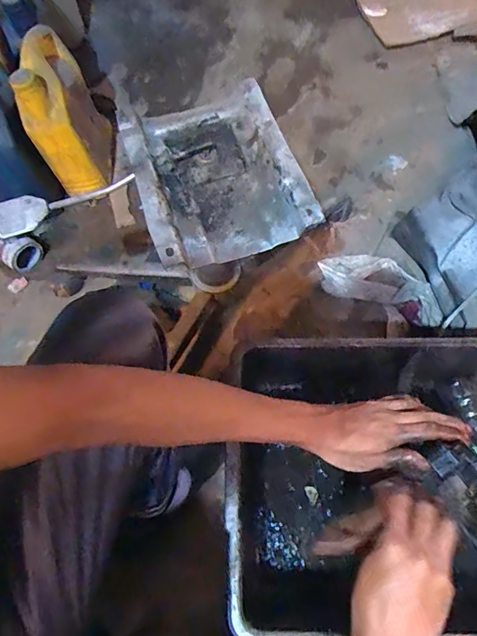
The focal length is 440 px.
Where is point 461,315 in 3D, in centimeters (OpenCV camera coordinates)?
(37.8, -0.5, 74.1)

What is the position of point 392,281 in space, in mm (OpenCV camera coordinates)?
(306, -73, 867)

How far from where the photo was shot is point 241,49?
1.152 meters

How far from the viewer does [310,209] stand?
18.12 inches

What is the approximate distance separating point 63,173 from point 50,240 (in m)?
0.143

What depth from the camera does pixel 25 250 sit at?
85.9 centimetres

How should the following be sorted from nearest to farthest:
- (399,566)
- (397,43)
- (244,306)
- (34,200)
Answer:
(399,566), (34,200), (244,306), (397,43)

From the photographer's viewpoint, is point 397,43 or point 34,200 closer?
point 34,200

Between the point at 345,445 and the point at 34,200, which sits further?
the point at 34,200

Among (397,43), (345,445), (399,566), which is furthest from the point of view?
(397,43)

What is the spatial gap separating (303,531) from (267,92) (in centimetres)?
100.5

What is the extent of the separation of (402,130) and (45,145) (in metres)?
0.788

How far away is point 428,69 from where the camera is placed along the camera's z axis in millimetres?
1123

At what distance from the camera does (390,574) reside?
1.098ft

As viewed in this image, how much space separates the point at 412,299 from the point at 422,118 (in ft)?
1.602

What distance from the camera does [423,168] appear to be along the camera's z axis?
39.25 inches

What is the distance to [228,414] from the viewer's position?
1.233 feet

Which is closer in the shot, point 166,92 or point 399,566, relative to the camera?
point 399,566

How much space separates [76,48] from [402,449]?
4.224 feet

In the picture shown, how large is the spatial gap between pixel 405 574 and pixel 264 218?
35.0 cm

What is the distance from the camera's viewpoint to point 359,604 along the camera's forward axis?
33.8 centimetres

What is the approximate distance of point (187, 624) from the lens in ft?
2.225

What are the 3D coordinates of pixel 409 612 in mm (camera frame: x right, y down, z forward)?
(128, 220, 329)
